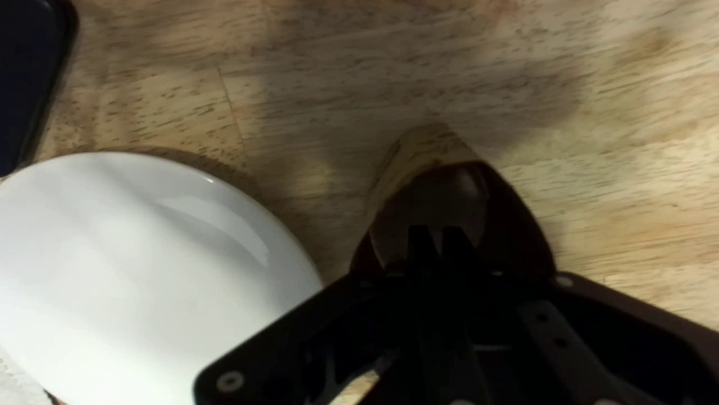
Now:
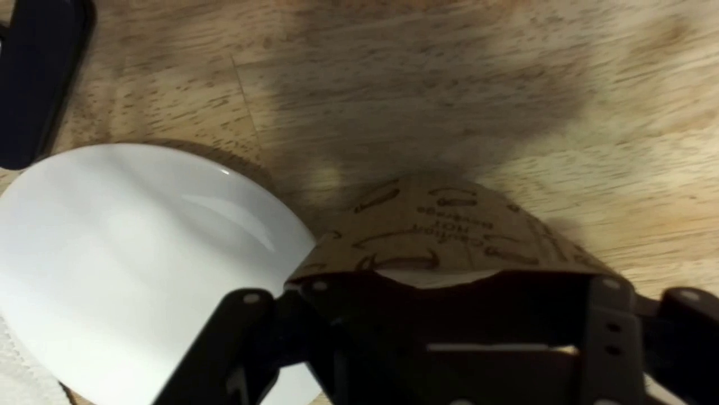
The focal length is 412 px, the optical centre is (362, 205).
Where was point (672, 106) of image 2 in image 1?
[654, 117]
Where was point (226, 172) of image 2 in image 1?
[210, 180]
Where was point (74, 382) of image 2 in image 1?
[62, 391]
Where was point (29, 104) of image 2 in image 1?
[10, 112]
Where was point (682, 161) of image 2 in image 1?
[665, 170]
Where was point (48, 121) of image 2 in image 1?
[30, 128]
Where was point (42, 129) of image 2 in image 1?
[24, 137]
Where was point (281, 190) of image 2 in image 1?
[268, 197]
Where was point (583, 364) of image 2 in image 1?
on the gripper
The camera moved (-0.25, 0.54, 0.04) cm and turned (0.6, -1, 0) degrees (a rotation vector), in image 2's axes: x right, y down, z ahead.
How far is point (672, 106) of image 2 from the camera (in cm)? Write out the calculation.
Match in image 1: (654, 117)
Lens distortion: small
Corrected for the turn = (654, 117) rotated by (-0.6, 1, 0) degrees = (664, 120)
Shift in y = 120 - 106 = 14 px
Pixels from centre = 120 - 205 = -85 px
Depth = (focal length * move down - pixels from centre * move ahead) / shift = (412 * 0.54 - (-85) * 0.04) / 14 = (222.48 - (-3.4)) / 14 = 225.88 / 14 = 16.1 cm
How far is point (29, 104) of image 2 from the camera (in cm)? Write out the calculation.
Match in image 1: (10, 112)
Lens distortion: small
Corrected for the turn = (10, 112) rotated by (-0.6, 1, 0) degrees = (23, 118)
Shift in y = 118 - 104 = 14 px
Pixels from centre = 118 - 205 = -87 px
Depth = (focal length * move down - pixels from centre * move ahead) / shift = (412 * 0.54 - (-87) * 0.04) / 14 = (222.48 - (-3.48)) / 14 = 225.96 / 14 = 16.1 cm
